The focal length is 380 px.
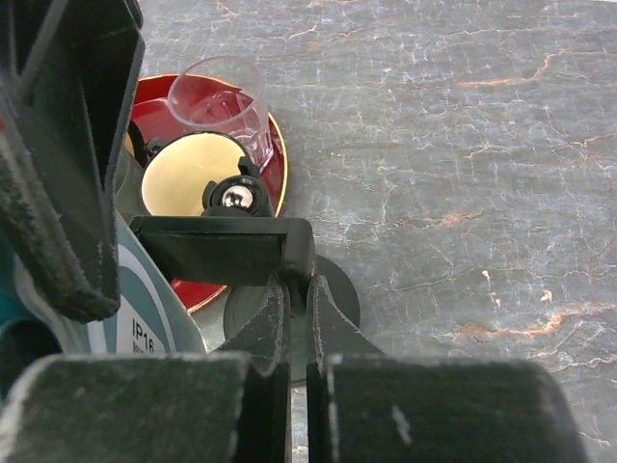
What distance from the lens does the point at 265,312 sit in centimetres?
10.6

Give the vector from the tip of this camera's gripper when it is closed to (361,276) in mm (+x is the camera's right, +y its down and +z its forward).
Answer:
(49, 17, 178)

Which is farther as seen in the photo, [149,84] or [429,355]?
[149,84]

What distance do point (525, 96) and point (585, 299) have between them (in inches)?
8.57

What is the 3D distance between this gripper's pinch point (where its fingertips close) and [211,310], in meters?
0.20

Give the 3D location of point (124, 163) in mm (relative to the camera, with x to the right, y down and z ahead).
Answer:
(-145, -55, 299)

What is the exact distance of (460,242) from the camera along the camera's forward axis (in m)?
0.33

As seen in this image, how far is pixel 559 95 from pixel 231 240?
1.332ft

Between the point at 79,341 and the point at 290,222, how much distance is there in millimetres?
88

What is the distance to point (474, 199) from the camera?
13.63 inches

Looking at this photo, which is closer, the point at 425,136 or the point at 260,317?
the point at 260,317

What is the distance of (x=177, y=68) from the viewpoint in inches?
18.95

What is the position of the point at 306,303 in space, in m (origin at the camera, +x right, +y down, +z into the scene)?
(0.000, 0.021, 0.113)

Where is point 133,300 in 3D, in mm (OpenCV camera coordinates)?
(-45, 18, 98)

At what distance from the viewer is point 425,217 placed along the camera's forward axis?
1.130 ft

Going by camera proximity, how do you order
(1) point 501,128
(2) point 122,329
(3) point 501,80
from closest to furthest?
(2) point 122,329, (1) point 501,128, (3) point 501,80

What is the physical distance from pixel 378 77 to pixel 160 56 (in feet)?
0.95

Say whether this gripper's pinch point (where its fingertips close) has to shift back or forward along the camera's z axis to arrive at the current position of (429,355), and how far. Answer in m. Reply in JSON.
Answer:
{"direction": "forward", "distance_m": 0.143}

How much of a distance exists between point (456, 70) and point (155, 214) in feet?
1.17

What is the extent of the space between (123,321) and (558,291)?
1.068 ft

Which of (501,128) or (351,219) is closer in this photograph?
(351,219)

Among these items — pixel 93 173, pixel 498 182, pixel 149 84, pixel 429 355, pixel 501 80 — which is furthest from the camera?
pixel 149 84

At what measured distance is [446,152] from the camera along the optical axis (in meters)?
0.37

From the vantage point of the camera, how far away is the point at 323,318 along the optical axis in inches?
3.95

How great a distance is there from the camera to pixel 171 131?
0.43m

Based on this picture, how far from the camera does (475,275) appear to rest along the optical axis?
0.32 m

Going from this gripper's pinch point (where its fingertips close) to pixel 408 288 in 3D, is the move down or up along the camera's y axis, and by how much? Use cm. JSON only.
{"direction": "down", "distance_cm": 2.7}
